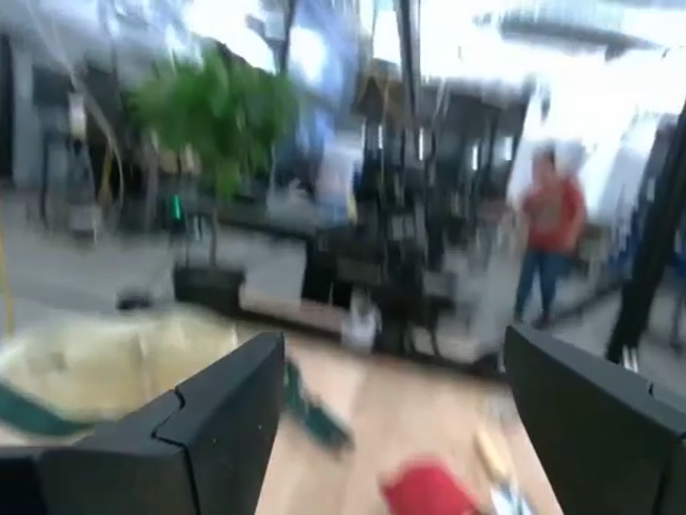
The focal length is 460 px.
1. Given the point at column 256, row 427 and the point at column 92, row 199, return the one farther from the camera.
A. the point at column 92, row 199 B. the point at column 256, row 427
A
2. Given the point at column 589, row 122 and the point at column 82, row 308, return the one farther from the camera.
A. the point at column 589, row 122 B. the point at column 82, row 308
A
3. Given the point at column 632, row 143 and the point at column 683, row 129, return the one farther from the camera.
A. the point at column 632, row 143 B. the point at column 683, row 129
A
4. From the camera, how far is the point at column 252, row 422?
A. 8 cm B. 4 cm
A
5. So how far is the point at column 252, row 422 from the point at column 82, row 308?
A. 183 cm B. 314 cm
B
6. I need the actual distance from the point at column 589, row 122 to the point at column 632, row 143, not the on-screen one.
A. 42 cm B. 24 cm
A
